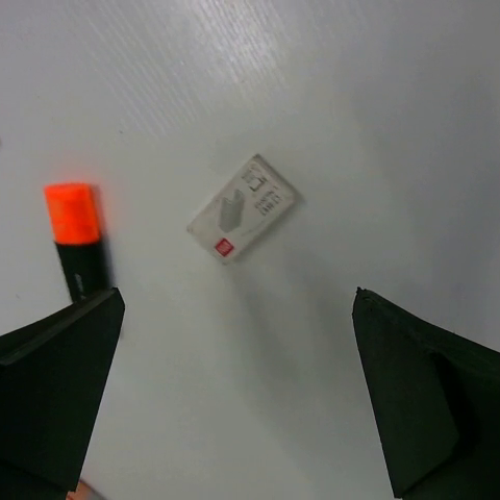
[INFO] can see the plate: No.
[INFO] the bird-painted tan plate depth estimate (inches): Not found.
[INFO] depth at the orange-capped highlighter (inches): 9.2
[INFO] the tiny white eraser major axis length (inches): 2.2
